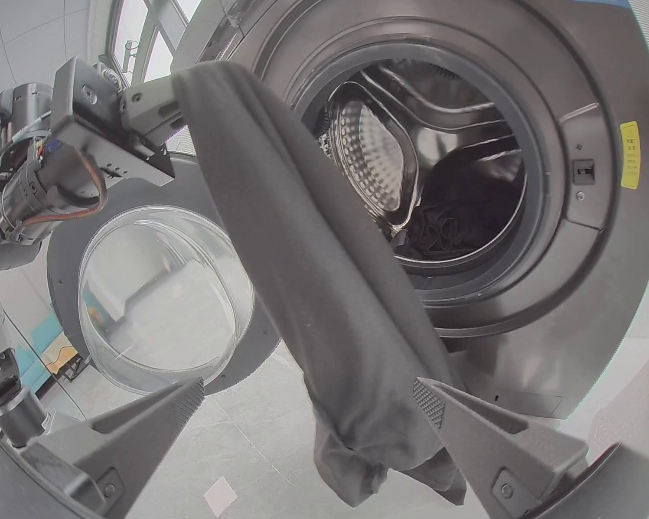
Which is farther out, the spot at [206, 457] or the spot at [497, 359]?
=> the spot at [206, 457]
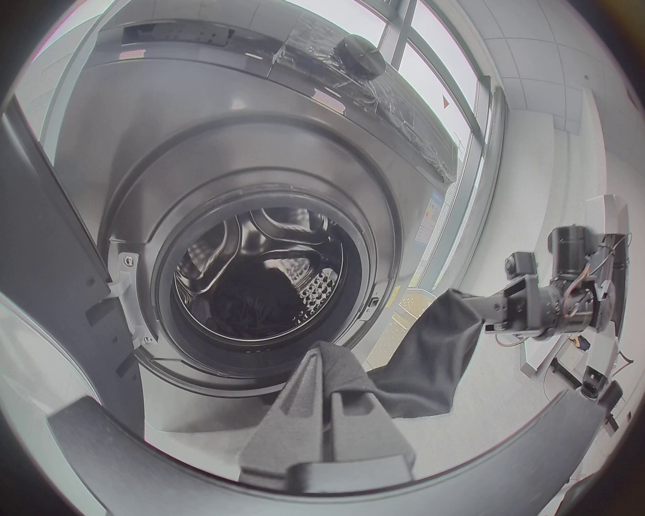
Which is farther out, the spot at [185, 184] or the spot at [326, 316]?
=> the spot at [326, 316]
